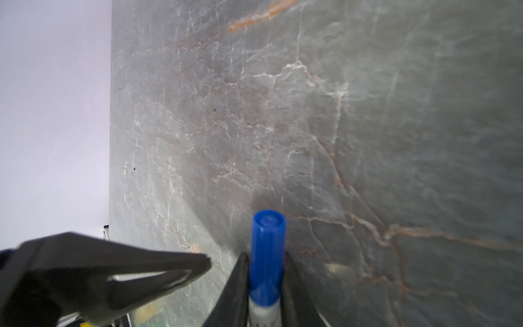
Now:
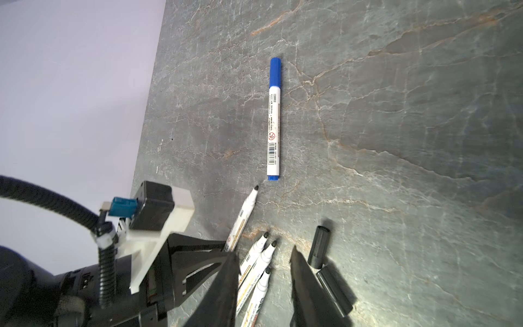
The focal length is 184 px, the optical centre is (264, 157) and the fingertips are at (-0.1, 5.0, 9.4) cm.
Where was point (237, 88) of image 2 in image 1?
[205, 140]
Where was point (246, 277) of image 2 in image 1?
out of view
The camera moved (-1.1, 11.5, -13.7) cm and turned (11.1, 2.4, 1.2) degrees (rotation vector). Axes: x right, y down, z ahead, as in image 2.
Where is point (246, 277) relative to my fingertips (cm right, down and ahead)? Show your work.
Same point in image 1: out of view, so can't triangulate
Depth by eye ≈ 22.3 cm
Right of the camera ≈ -2.2 cm
Down from the camera ≈ 13.7 cm
Offset = (right, down, depth) − fingertips = (-2.2, 13.7, 22.3) − (-0.1, 5.0, 9.4) = (-2.1, 8.7, 12.9) cm
Between the fingers? no
